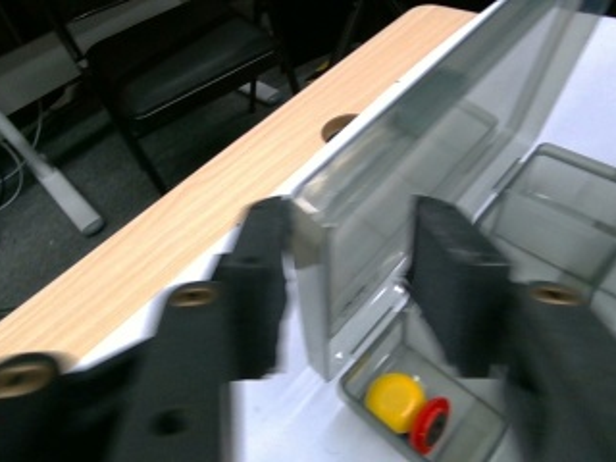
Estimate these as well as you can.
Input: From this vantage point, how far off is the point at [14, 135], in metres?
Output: 1.31
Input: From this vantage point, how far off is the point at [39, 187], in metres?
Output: 1.46
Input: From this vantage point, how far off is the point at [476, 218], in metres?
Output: 0.23
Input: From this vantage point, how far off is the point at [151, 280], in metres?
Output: 0.32
